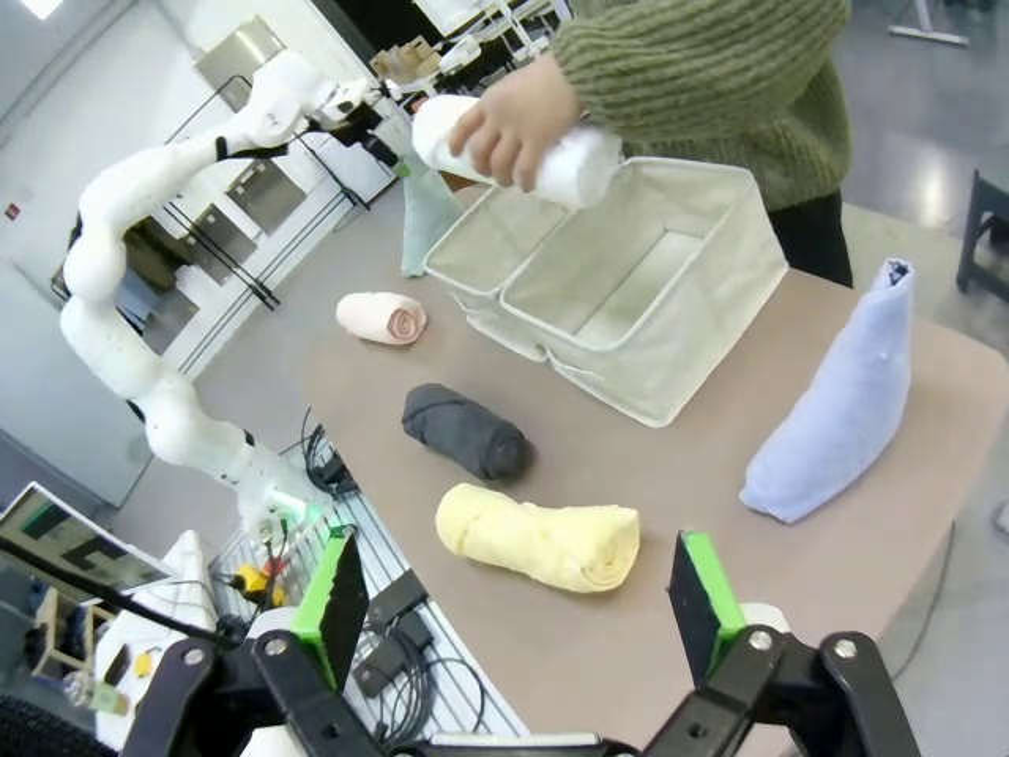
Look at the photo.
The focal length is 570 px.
> Would nudging the pale pink roll at x=380, y=316 rightward in the camera's view give it more room from the yellow roll at x=573, y=548?
No
> A cursor meant for the pale pink roll at x=380, y=316 was placed on the yellow roll at x=573, y=548 by mistake. Which direction, as seen in this photo, corrects it: right or left?
Left
> If a point cloud filter discards everything nearer than a cutoff distance, which of the pale pink roll at x=380, y=316 or the yellow roll at x=573, y=548 could survive while the other is cut?
The pale pink roll
> Which of the pale pink roll at x=380, y=316 or the yellow roll at x=573, y=548 survives longer if the picture is cropped downward from its top?
The yellow roll
